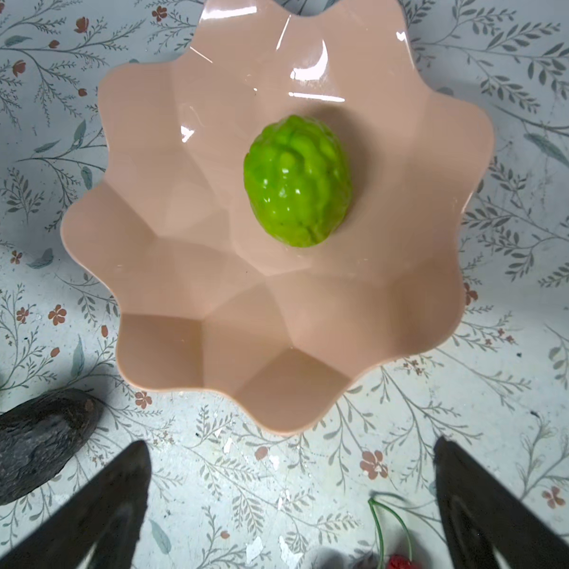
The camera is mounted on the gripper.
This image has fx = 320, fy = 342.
Input: For alignment with the bumpy lime-green ball at [297, 162], what lateral step should the arm take? Report lengths in mm.
Output: Right by 3 millimetres
Input: For the next grasp on the black avocado, shift left or shift right?
[a] left
[b] right
Output: [a]
Input: Which direction, left or right, aligns the end effector with the salmon-pink fruit bowl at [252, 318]?
[a] right
[b] left
Output: [b]
Input: Along the hand's up/down axis, how far is the bumpy lime-green ball at [297, 162] from the gripper's pointing line?
[a] down by 61 millimetres
[b] up by 61 millimetres
Output: [b]
Input: How far forward until the jaws are level with the bumpy lime-green ball at [297, 162]?
[a] 120 millimetres
[b] 245 millimetres
Output: [a]
Input: What is the depth value of the salmon-pink fruit bowl?
[a] 709 millimetres
[b] 1260 millimetres
[c] 399 millimetres
[d] 224 millimetres
Output: [d]
